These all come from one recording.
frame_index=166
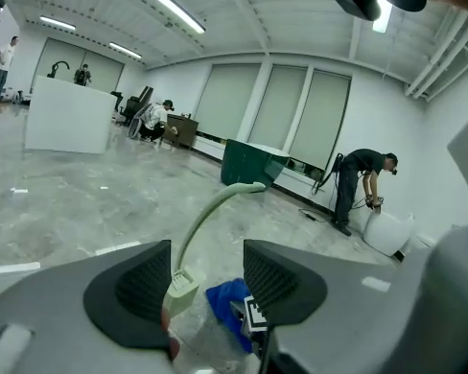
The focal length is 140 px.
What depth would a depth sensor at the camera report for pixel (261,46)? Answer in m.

2.38

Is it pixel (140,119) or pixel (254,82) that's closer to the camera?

pixel (140,119)

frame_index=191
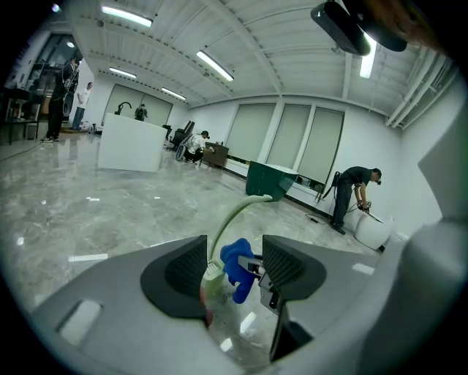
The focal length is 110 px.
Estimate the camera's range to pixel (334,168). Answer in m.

2.01

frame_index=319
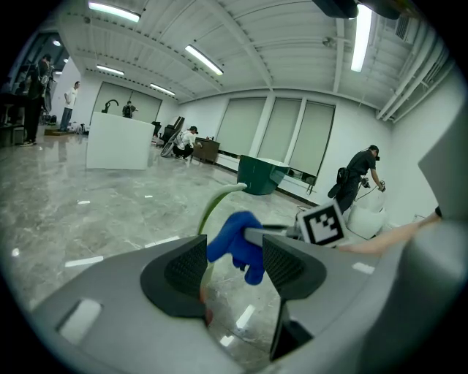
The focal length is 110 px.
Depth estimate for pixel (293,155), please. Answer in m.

2.55

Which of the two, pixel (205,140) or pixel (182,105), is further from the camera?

pixel (182,105)

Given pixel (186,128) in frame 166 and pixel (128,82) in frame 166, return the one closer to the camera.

pixel (186,128) in frame 166

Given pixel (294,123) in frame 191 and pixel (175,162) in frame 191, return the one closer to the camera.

pixel (175,162) in frame 191

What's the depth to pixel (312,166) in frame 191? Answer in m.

2.35

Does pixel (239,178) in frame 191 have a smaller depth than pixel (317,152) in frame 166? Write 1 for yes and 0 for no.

0

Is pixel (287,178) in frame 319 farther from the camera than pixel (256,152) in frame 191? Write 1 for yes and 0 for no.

0

